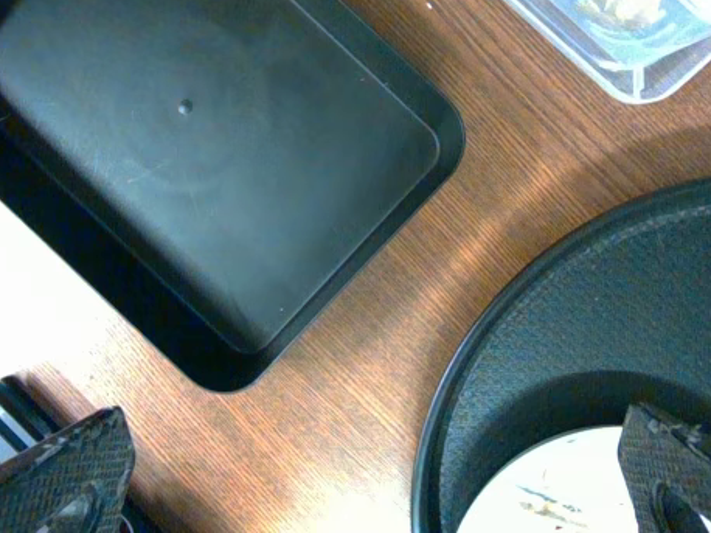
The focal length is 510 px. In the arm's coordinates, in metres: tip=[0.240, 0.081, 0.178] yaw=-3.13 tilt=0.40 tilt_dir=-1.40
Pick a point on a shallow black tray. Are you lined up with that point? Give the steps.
Shallow black tray: at (242, 137)
Where the gripper would land: (400, 292)
Offset right in the image ≈ -0.088 m
Offset up in the image ≈ 0.085 m
Image right, in the arm's axes = (cos(yaw), sin(yaw)) = (cos(-3.13), sin(-3.13)) = (-1.000, -0.012)
Image up, in the arm's axes = (-sin(yaw), cos(yaw)) = (0.012, -1.000)
Move = offset right * image right + offset up * image up = -0.088 * (-1.000, -0.012) + 0.085 * (0.012, -1.000) = (0.089, -0.084) m
Goal = tip + move = (0.240, 0.081) + (0.089, -0.084) = (0.329, -0.003) m
Length of the move = sqrt(0.089^2 + (-0.084)^2) = 0.122 m
Lined up (within 0.02 m)? 0.122 >= 0.02, so no
